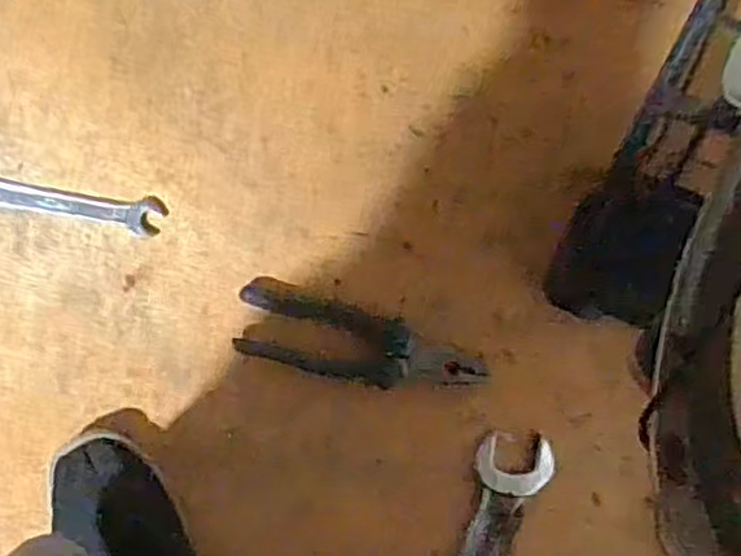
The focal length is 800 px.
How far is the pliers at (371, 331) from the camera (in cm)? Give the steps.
Edge pixels: (241, 301), (488, 376)
Physical size parallel to the image plane ≈ 20.4 cm
Size in pixels = √((488 − 241)² + (376 − 301)²) = 258 px
Depth = focal length × physical size ÷ size in pixels = 800 × 20.4 ÷ 258 = 63.3 cm
